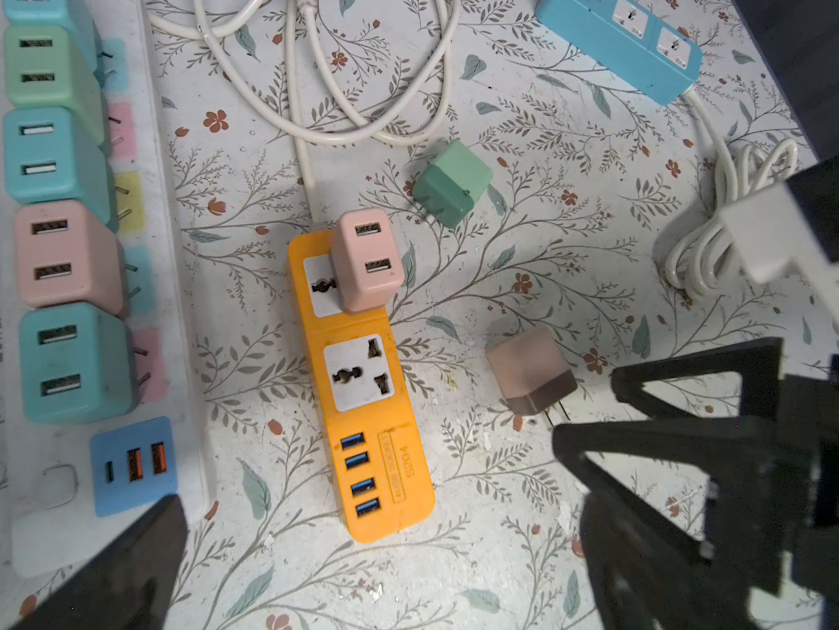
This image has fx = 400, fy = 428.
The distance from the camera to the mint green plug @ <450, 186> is 27.3 centimetres.
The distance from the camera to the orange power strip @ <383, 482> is 20.8 centimetres.
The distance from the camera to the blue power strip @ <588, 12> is 35.9 centimetres.
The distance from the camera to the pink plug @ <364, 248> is 19.1 centimetres.
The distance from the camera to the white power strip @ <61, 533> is 17.1 centimetres.
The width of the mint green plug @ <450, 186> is 5.1 centimetres.
